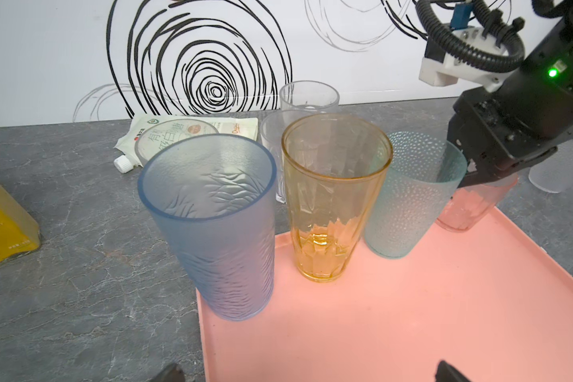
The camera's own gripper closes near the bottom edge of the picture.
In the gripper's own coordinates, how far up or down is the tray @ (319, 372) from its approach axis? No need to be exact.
Move 5 inches down.

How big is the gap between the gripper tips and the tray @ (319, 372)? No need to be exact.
Looks like 6 inches.

